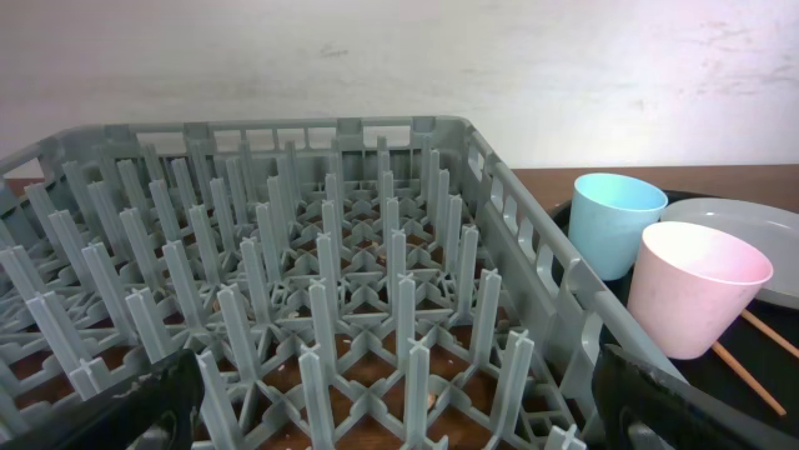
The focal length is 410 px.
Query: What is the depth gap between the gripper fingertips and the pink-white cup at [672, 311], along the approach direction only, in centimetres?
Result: 16.7 centimetres.
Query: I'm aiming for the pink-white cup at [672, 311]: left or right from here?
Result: Right.
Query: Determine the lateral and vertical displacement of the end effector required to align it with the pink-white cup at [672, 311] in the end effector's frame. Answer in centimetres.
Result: Right: 20.0 centimetres / down: 11.4 centimetres.
